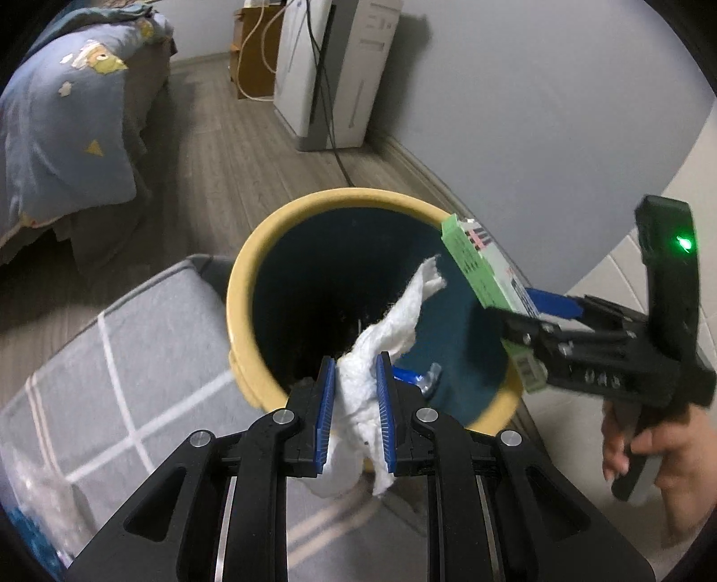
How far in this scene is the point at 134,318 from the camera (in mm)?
177

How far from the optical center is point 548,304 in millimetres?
192

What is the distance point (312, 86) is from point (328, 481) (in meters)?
0.83

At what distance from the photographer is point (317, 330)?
0.36 meters

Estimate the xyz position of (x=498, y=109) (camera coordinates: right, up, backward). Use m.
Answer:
(0.311, 0.417, -0.454)

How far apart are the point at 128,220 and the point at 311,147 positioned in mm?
580

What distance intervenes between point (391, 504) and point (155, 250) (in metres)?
0.61

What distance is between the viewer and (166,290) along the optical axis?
19.8 cm

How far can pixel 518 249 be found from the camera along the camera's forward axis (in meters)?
0.55

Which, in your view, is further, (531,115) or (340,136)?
(340,136)

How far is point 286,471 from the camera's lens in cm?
6.0

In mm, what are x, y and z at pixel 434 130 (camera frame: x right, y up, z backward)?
(207, 452, -639)

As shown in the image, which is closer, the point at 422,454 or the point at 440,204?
the point at 422,454

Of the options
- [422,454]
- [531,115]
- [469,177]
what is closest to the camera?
[422,454]

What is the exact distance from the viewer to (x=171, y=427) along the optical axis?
5.76 inches

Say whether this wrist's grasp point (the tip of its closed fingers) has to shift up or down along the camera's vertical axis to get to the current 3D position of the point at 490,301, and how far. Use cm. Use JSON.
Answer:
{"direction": "up", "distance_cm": 3.1}

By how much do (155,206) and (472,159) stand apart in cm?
80.8

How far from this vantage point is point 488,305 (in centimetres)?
16.2

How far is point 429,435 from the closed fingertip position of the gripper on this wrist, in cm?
6.6

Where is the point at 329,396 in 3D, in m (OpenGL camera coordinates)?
(-0.010, -0.035, -0.091)

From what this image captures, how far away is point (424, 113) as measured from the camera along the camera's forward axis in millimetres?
642

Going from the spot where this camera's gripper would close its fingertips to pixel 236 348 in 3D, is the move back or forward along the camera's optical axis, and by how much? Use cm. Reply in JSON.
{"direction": "forward", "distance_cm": 2.8}

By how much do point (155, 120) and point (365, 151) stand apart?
0.98 meters

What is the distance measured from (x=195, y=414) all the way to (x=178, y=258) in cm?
44.5

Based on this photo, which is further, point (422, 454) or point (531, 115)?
point (531, 115)

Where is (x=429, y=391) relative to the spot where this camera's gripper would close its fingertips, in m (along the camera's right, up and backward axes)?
(0.083, -0.078, -0.176)

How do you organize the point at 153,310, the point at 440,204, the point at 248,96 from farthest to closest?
1. the point at 248,96
2. the point at 440,204
3. the point at 153,310
